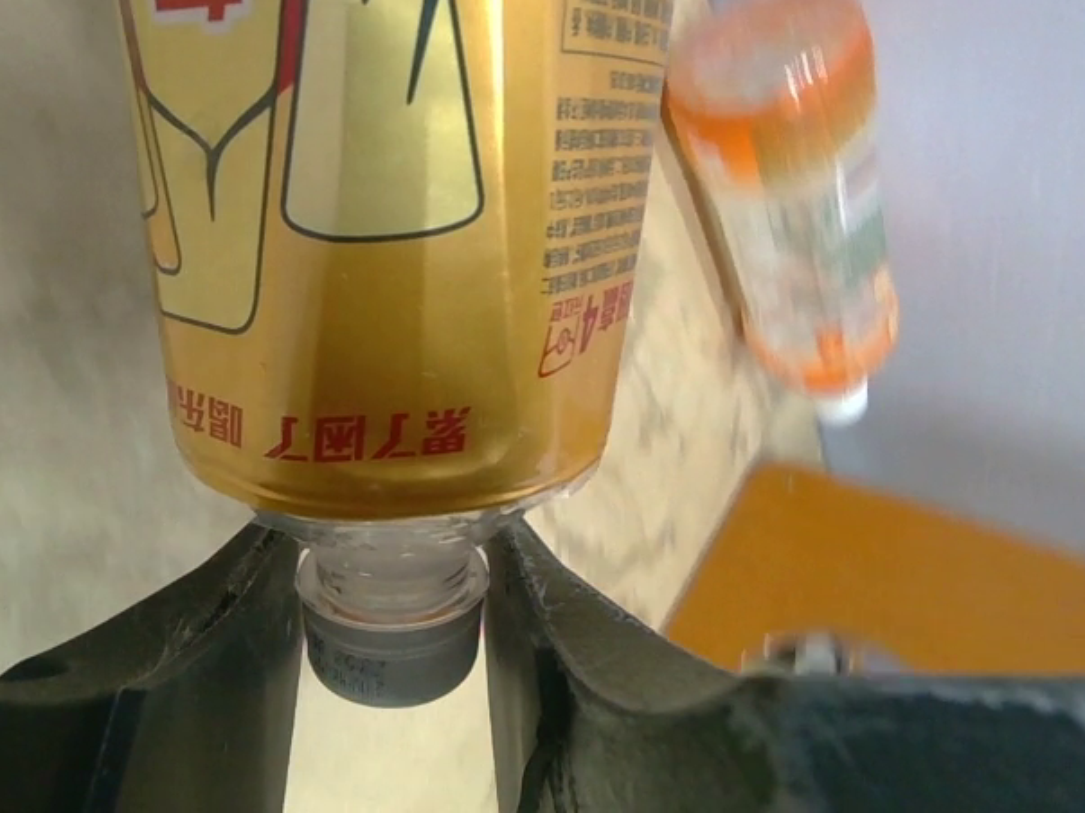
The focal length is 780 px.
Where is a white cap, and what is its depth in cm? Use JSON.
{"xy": [841, 407], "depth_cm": 38.3}
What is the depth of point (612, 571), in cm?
35.2
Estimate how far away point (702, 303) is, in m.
0.344
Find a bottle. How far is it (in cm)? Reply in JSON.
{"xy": [394, 142], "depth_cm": 7.6}
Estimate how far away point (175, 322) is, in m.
0.092
